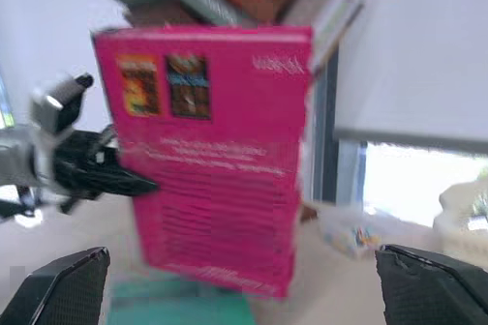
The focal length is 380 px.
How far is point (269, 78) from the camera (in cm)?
26.6
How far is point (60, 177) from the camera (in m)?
0.36
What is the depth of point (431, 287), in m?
0.08
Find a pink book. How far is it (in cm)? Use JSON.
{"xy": [209, 103], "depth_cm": 28.9}
